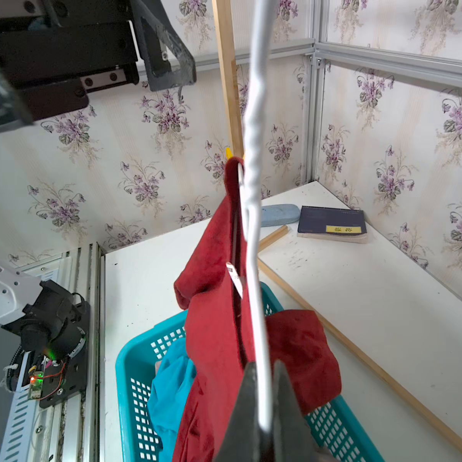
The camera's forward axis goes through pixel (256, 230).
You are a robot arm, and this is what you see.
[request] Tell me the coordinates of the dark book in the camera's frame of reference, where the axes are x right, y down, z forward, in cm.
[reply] (17.4, -1.9, 74.9)
